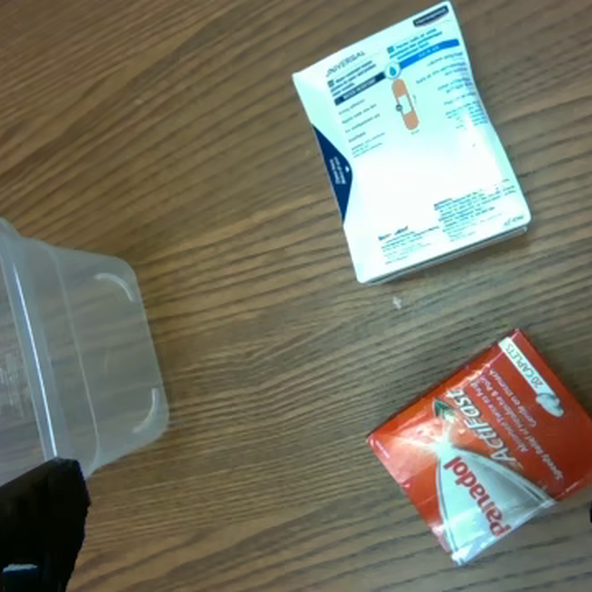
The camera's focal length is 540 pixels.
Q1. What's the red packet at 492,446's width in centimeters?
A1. 8.3

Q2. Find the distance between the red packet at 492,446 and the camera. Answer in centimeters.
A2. 23.3

